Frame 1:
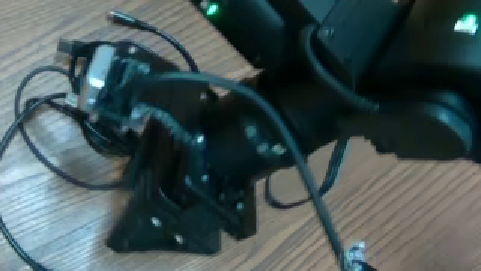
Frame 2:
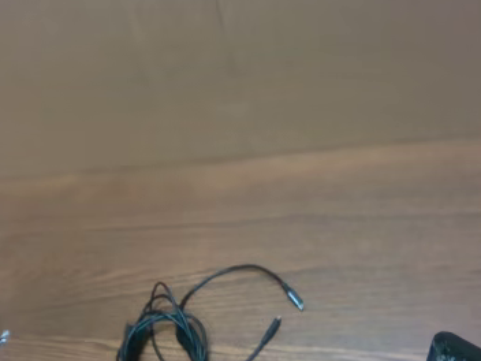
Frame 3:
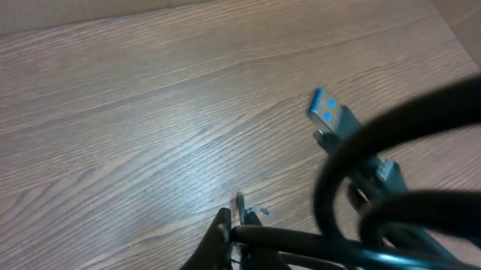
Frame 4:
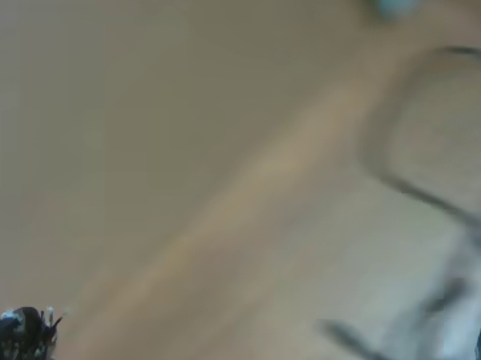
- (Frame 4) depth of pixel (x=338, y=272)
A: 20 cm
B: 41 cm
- B
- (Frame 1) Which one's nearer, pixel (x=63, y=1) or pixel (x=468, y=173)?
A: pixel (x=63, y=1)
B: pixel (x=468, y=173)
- A
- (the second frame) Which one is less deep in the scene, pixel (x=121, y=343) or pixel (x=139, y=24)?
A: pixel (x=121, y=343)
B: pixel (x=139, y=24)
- A
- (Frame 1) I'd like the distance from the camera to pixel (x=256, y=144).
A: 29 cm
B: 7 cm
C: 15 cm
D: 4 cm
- A
